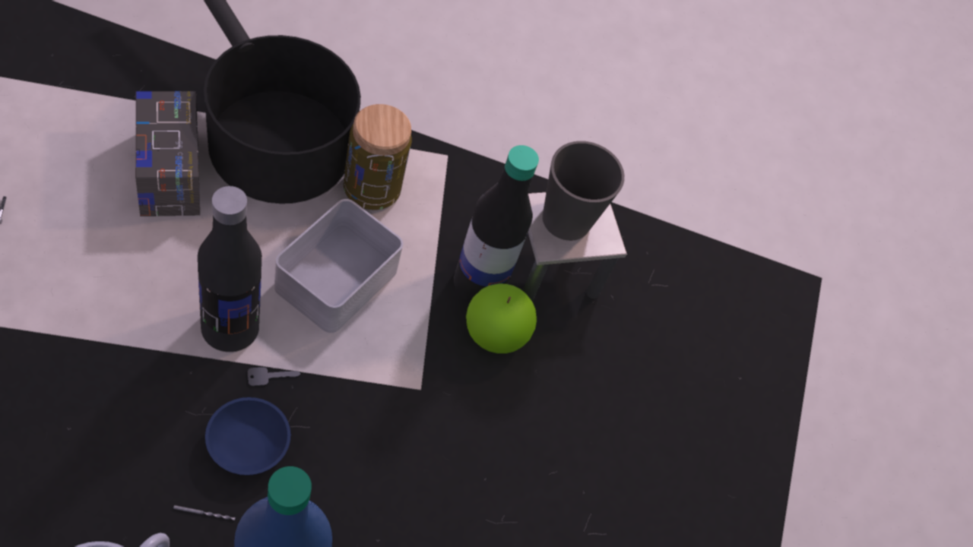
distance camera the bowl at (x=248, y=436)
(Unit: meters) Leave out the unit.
1.13
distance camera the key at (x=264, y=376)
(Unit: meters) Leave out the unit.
1.17
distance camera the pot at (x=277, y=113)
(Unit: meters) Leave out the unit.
1.34
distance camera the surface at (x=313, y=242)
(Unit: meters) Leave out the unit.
1.24
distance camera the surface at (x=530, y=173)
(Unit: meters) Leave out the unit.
1.09
